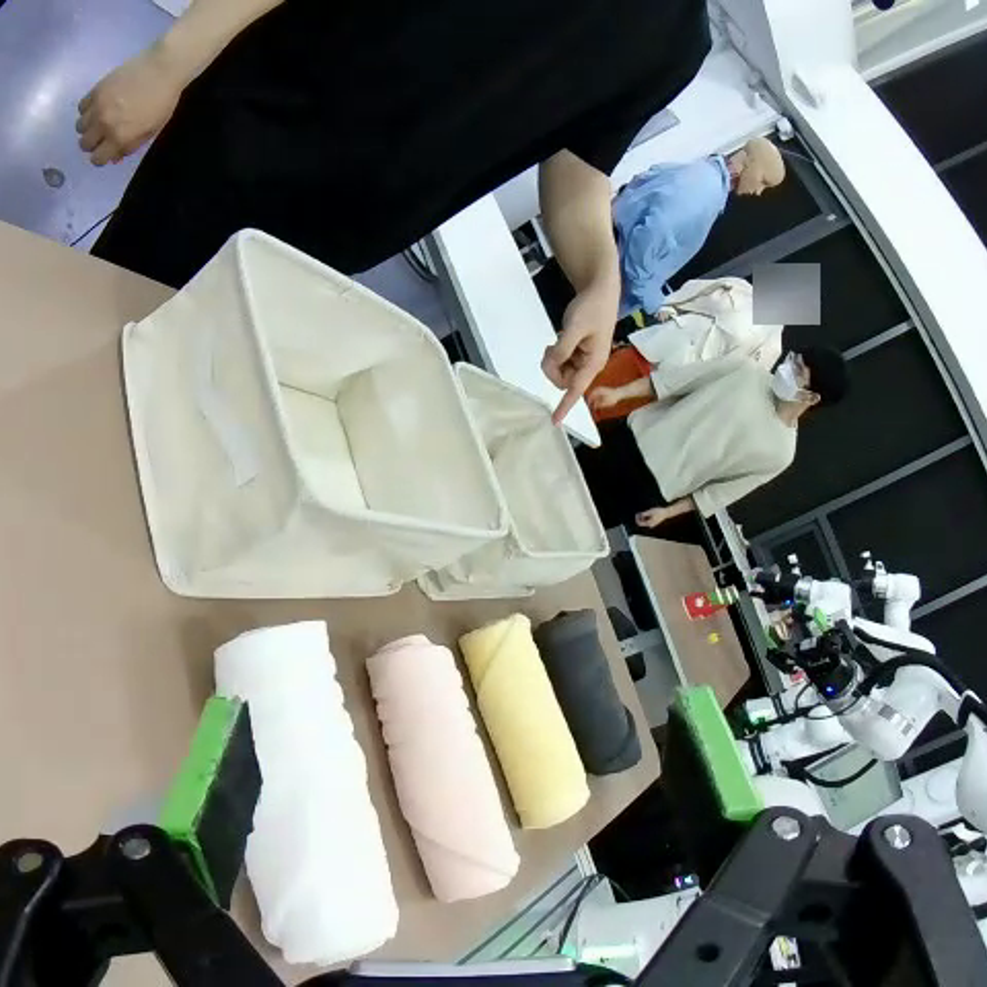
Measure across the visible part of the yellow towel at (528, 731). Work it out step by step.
True size ≈ 20.7 cm
Edge pixels: (490, 626), (561, 821)
Size in the image = √((561 − 490)² + (821 − 626)²) = 208 px
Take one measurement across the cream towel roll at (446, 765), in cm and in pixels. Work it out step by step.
True size ≈ 7.6 cm
Edge pixels: (394, 781), (487, 753)
Size in the image = √((487 − 394)² + (781 − 753)²) = 97 px
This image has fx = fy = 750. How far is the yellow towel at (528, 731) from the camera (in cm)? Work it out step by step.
Depth = focal length × true size ÷ size in the image = 750 × 20.7 ÷ 208 = 74.6 cm
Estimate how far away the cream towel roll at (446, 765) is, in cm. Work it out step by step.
Depth = focal length × true size ÷ size in the image = 750 × 7.6 ÷ 97 = 58.8 cm
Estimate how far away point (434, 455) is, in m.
0.685
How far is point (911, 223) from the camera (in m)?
3.181
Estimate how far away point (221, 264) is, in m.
0.474
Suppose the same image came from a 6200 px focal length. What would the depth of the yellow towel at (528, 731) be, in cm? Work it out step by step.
Depth = focal length × true size ÷ size in the image = 6200 × 20.7 ÷ 208 = 617.0 cm
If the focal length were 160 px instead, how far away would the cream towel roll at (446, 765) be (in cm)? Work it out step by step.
Depth = focal length × true size ÷ size in the image = 160 × 7.6 ÷ 97 = 12.5 cm
